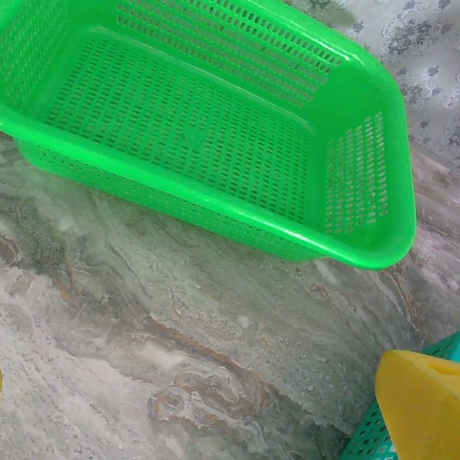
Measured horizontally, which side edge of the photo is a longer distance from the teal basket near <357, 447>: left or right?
left
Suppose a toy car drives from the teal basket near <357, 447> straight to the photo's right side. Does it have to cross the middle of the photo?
no
